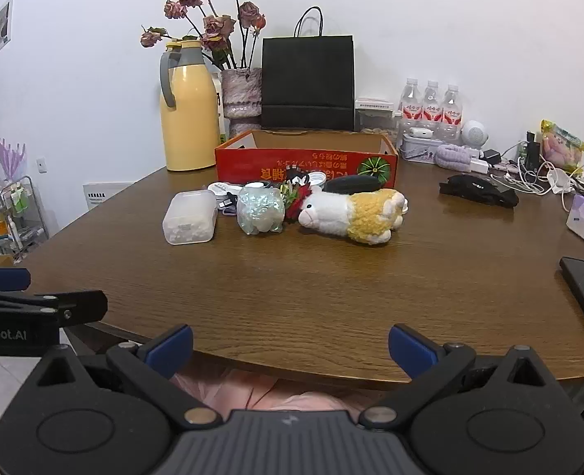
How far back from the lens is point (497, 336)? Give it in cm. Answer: 21.4 cm
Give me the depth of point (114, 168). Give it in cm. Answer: 110.4 cm
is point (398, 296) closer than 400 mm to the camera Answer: yes
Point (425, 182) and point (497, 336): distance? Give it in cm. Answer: 41.5 cm
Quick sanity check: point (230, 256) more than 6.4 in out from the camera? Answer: yes
